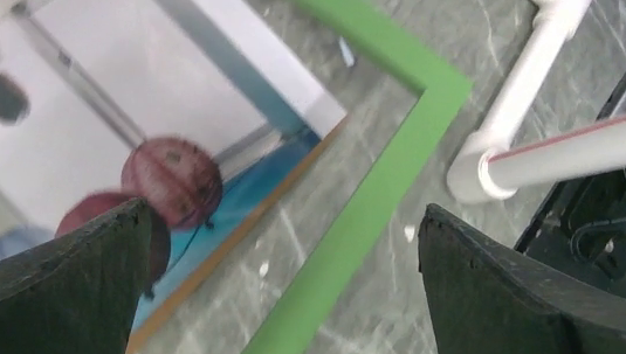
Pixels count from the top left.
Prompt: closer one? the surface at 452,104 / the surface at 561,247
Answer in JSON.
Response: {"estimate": "surface at 452,104"}

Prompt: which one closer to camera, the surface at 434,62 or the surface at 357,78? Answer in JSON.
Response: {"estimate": "surface at 434,62"}

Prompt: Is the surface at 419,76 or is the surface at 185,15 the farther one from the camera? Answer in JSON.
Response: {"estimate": "surface at 185,15"}

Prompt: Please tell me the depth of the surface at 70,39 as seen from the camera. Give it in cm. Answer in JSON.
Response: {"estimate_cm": 29.0}

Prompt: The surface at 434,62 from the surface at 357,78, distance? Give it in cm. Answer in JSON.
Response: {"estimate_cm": 10.1}

